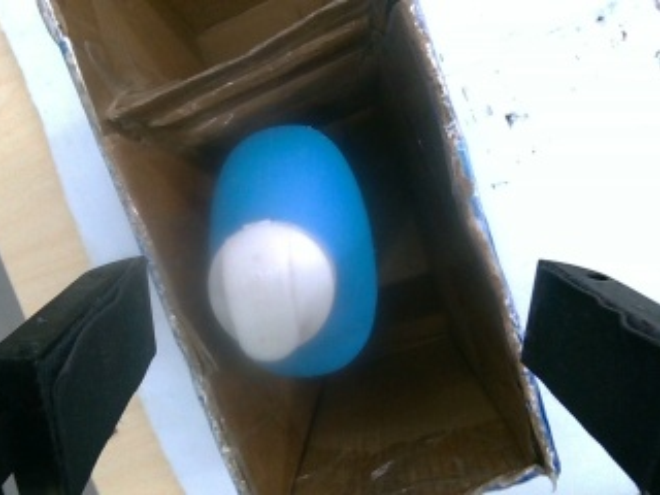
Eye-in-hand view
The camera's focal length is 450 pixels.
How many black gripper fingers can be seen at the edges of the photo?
There are two black gripper fingers.
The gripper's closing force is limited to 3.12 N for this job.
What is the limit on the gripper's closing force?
3.12 N
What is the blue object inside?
A cardboard box.
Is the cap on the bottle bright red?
No, the cap is white, not red.
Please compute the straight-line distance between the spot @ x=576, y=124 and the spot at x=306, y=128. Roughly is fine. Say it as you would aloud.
twenty-one centimetres
